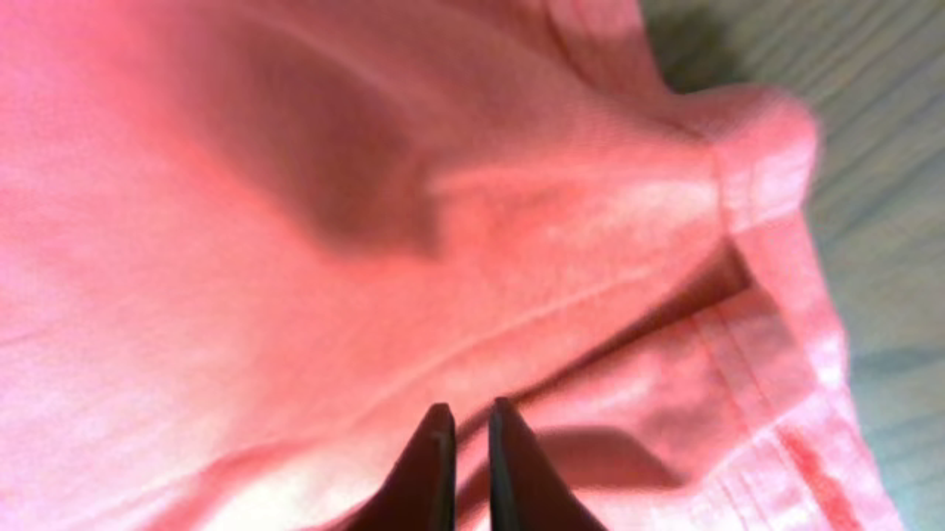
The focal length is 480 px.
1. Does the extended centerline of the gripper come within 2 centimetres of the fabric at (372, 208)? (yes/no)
no
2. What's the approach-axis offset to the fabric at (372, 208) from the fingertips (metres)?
0.041
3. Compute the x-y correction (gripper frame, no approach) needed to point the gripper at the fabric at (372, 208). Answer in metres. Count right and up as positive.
(-0.024, 0.034)
